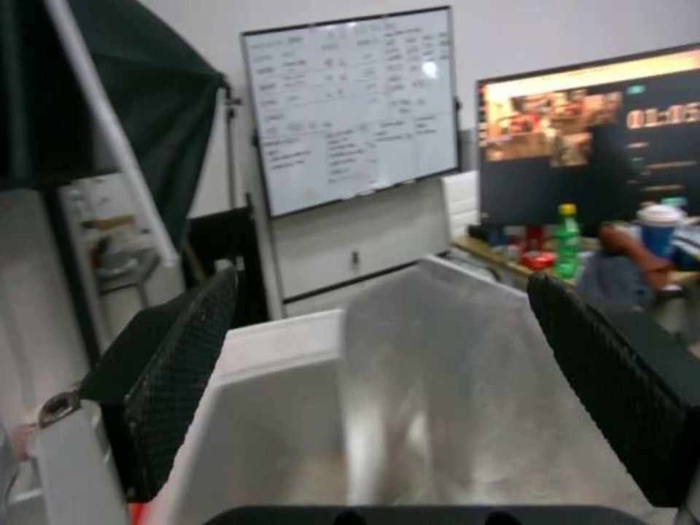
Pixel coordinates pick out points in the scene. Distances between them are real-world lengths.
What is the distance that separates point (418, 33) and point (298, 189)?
113.4 cm

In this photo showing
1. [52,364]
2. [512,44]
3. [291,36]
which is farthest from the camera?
[512,44]

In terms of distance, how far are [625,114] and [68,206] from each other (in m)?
1.727

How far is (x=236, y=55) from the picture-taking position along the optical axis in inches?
88.14

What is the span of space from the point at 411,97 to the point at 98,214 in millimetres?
2045

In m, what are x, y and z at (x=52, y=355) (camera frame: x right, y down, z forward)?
(-0.848, 0.195, 0.992)

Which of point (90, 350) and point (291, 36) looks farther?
point (291, 36)

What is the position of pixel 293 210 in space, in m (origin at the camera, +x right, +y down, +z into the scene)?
(-0.386, -0.270, 2.384)

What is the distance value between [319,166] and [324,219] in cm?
42.1

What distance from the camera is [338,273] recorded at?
2852mm

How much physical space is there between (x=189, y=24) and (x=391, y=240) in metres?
1.810

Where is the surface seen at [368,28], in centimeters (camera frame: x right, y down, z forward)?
(11.6, -114.7, 228.3)

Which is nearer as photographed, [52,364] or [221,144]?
[52,364]

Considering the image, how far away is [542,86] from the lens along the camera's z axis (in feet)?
3.590

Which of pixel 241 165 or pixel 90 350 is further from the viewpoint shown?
pixel 241 165

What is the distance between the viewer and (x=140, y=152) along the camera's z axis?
0.990 m

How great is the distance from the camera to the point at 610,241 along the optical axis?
102.0 cm

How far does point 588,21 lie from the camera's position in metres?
2.707

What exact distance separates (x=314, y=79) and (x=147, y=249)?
124.4cm

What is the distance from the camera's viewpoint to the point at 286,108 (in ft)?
7.347

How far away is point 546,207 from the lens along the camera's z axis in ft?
3.724

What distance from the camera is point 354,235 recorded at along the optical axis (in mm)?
2818

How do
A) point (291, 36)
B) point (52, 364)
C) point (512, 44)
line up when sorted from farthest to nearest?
point (512, 44) → point (291, 36) → point (52, 364)
